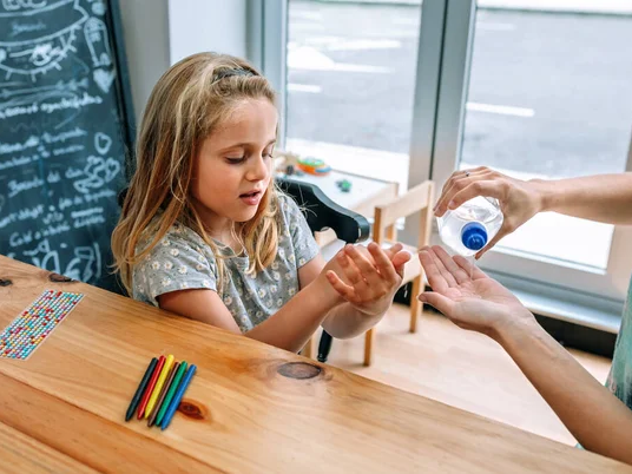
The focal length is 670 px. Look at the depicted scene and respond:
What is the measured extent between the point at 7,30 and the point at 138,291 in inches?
55.0

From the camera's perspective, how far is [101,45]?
237 cm

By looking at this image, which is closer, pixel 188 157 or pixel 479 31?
pixel 188 157

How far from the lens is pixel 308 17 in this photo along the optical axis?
2.67 meters

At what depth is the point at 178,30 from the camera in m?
2.39

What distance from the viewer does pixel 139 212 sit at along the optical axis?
1.20 meters

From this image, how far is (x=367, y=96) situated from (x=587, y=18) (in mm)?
841

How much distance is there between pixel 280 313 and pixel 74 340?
33cm

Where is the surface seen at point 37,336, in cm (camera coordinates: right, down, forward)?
(-37, 13, 88)

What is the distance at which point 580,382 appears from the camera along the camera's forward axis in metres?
0.78

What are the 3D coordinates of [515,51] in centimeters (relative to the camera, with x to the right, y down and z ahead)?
(71, -66, 237)

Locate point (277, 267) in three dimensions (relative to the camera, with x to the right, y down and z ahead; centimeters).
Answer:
(-8, 6, 133)

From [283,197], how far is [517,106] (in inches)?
54.1

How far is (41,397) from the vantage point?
753mm

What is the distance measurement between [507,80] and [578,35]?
273mm

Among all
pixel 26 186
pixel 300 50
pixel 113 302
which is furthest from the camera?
pixel 300 50

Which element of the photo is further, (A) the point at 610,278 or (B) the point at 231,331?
(A) the point at 610,278

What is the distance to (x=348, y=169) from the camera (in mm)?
2807

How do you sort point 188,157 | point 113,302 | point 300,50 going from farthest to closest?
point 300,50 > point 188,157 > point 113,302

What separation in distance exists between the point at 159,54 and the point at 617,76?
5.20 ft

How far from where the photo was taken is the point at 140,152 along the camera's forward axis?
1246 mm

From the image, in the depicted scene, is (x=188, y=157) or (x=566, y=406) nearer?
(x=566, y=406)

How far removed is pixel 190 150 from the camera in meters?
1.17
